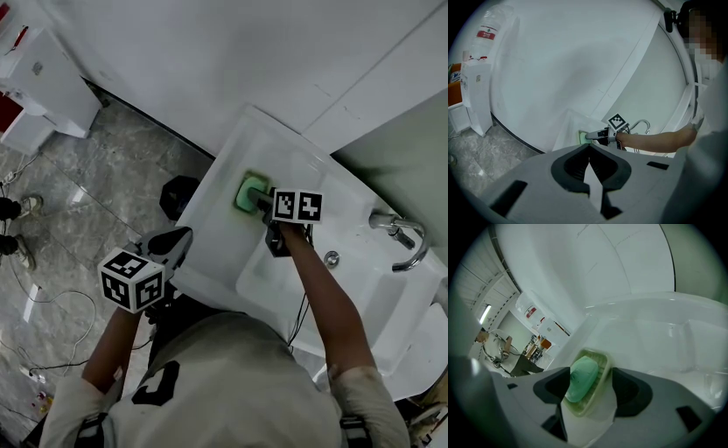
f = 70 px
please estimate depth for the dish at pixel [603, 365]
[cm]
11.0
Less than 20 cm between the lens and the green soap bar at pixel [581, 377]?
Yes.
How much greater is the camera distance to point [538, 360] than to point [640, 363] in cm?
215.9
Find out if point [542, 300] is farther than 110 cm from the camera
No.
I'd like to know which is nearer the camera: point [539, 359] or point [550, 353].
point [550, 353]
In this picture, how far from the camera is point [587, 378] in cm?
9.0
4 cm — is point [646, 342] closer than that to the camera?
No.
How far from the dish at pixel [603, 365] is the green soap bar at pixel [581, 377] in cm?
4.3
